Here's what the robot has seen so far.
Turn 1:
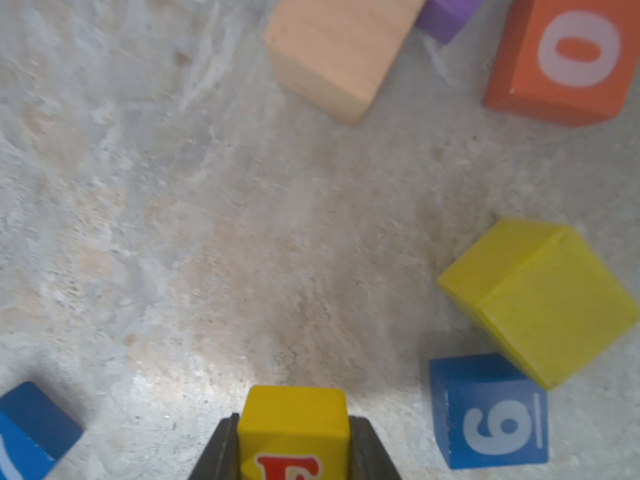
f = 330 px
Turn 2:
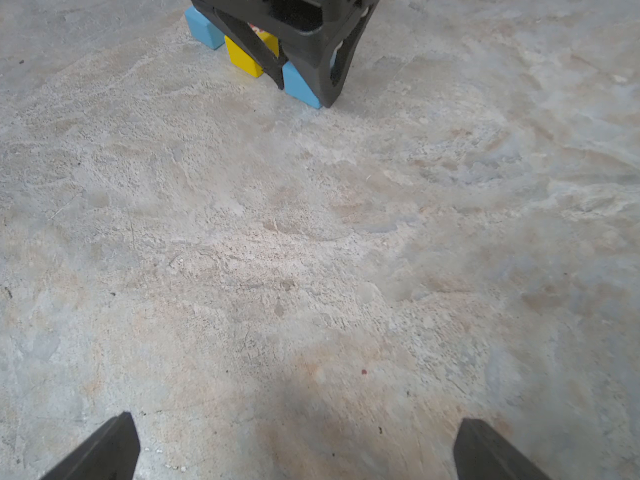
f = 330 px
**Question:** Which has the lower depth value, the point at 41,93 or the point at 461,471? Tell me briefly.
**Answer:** The point at 461,471, by the look of it.

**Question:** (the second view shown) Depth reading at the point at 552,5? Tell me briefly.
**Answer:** It's roughly 262 millimetres from the lens.

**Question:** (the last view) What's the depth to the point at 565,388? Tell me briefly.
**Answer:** Roughly 149 millimetres from the viewpoint.

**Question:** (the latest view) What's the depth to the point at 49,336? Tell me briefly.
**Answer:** Roughly 165 millimetres from the viewpoint.

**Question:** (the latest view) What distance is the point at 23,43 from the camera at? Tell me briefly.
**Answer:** Estimated at 286 millimetres.

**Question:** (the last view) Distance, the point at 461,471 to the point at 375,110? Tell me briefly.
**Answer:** Estimated: 191 millimetres.

